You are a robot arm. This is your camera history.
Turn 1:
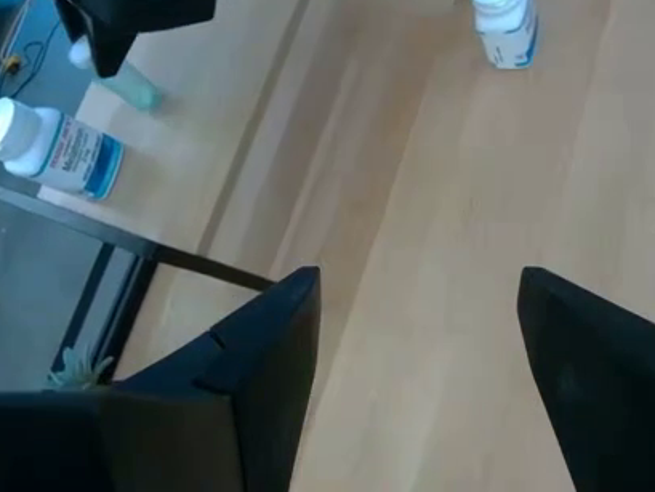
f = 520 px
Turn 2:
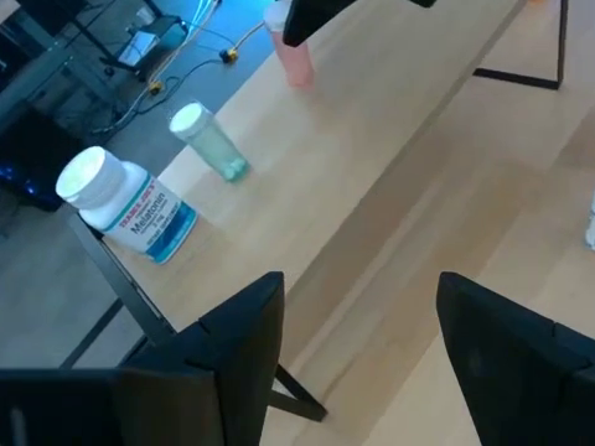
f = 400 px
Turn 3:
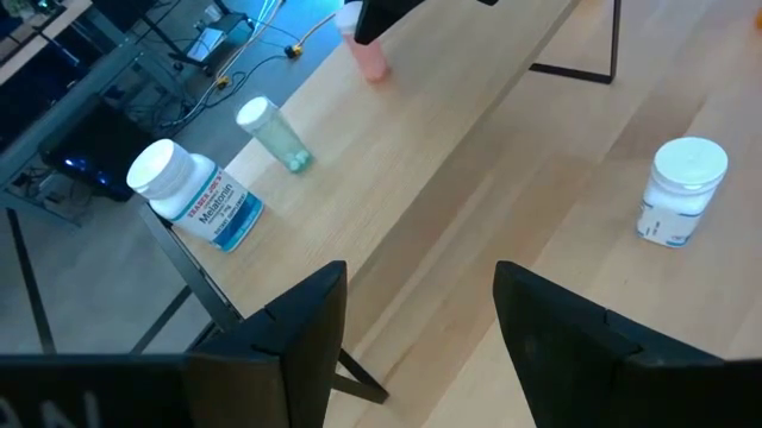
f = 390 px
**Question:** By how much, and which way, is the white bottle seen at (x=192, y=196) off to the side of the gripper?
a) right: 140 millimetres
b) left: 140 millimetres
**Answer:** b)

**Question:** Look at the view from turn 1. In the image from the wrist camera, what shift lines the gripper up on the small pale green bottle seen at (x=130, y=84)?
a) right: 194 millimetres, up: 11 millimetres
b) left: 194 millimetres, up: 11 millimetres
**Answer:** b)

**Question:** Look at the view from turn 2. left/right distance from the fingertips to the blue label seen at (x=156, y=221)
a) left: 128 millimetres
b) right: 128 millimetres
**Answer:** a)

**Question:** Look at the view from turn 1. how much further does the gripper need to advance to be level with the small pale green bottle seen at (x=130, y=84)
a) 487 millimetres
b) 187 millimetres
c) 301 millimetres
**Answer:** c)

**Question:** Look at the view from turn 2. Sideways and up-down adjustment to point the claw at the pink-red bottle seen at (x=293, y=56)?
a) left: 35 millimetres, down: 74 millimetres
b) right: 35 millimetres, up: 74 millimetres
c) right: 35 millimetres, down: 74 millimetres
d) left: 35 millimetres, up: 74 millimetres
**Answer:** d)

